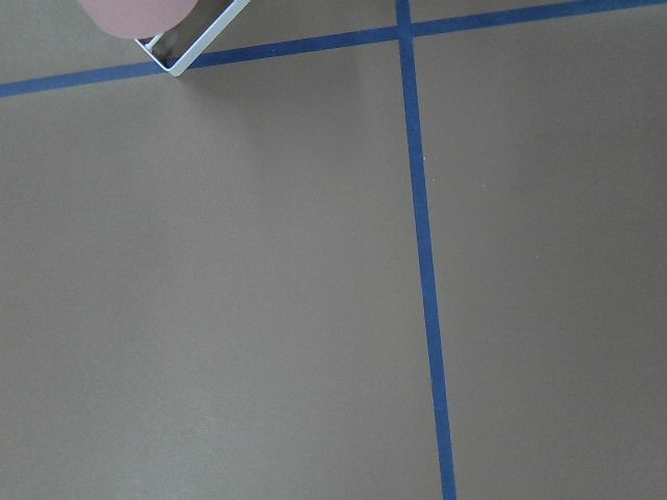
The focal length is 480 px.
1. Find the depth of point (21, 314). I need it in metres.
0.39 metres
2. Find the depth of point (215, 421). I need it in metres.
0.38 metres
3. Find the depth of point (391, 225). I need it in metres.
0.36 metres
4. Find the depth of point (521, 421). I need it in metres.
0.36 metres
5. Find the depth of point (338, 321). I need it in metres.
0.37 metres
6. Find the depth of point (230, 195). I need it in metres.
0.37 metres
